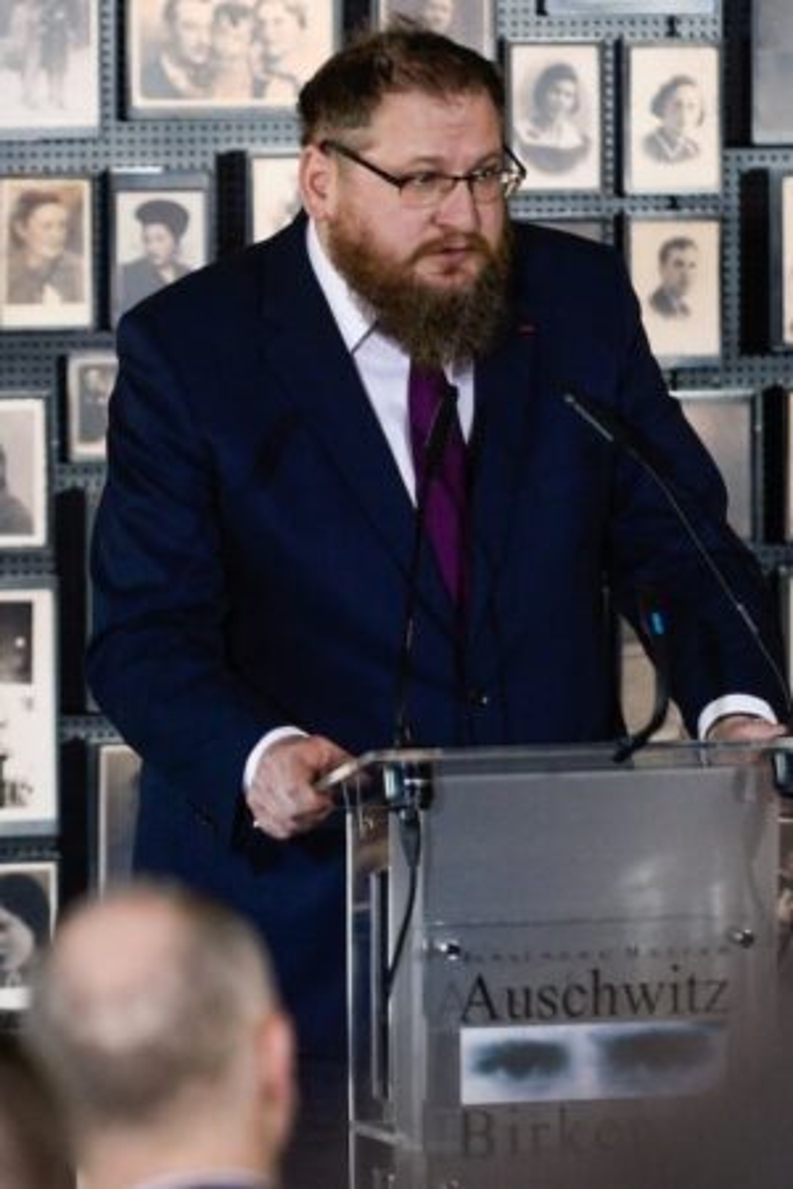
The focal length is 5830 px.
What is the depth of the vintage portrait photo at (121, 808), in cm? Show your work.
Endpoints: (119, 743), (116, 882)
Actual size ≈ 23.1 cm
Size in the image = √((119 − 116)² + (882 − 743)²) = 139 px
Depth = focal length × actual size / size in the image = 5830 × 23.1 / 139 = 968.9 cm
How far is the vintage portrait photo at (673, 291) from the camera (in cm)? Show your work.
Endpoints: (670, 215), (672, 368)
Actual size ≈ 25.2 cm
Size in the image = √((672 − 670)² + (368 − 215)²) = 153 px
Depth = focal length × actual size / size in the image = 5830 × 25.2 / 153 = 960.2 cm
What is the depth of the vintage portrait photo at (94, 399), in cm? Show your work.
Endpoints: (91, 350), (91, 463)
Actual size ≈ 18.5 cm
Size in the image = 463 − 350 = 113 px
Depth = focal length × actual size / size in the image = 5830 × 18.5 / 113 = 954.5 cm
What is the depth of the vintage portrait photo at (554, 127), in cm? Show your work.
Endpoints: (554, 43), (554, 192)
Actual size ≈ 24.7 cm
Size in the image = 192 − 43 = 149 px
Depth = focal length × actual size / size in the image = 5830 × 24.7 / 149 = 966.4 cm
